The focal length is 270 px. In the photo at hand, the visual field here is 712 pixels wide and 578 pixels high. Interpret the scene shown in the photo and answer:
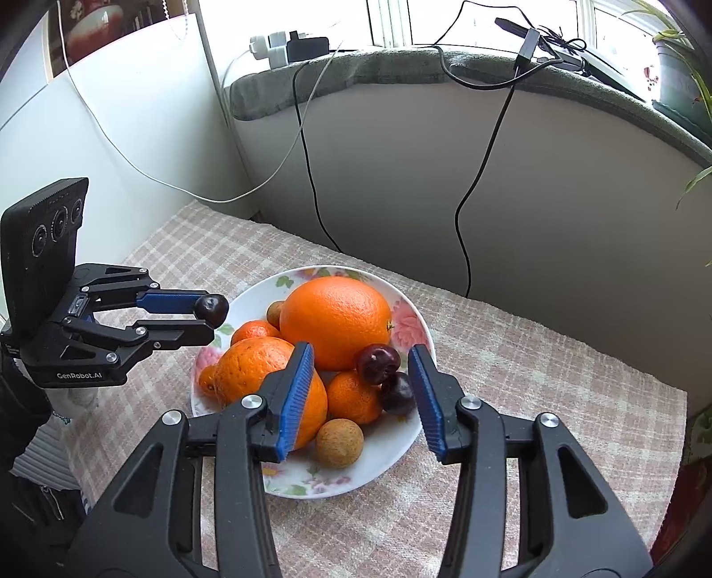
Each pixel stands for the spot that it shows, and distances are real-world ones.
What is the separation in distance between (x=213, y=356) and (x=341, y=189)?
0.957ft

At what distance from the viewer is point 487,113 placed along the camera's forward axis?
0.210 m

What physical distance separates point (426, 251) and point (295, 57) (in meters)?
0.364

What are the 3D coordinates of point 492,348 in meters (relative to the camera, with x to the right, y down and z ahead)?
(0.107, 0.053, 0.194)

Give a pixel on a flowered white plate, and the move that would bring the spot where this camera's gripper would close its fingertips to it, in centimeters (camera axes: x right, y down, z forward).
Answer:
[403,438], offset (2.4, 5.2, 0.5)

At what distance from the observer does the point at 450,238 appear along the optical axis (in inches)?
13.23

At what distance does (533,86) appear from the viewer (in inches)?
6.25

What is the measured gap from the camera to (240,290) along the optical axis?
0.906 feet

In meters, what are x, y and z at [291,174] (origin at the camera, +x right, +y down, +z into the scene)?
(-0.116, -0.184, 0.439)

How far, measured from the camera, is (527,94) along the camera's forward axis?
0.564ft

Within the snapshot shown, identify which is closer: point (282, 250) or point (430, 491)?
point (430, 491)

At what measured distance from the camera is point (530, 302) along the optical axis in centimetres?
31.9

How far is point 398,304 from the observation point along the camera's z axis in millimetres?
197

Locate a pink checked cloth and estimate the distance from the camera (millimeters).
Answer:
(512, 383), 171 millimeters

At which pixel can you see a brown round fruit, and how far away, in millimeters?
(339, 443), 125 millimeters

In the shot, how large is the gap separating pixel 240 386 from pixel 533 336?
8.59 inches

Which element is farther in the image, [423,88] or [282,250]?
[282,250]

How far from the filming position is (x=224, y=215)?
0.395 m

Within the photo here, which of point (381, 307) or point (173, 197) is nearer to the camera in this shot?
point (381, 307)

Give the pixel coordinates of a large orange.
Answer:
(336, 321)

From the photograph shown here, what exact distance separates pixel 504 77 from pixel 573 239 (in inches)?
7.27
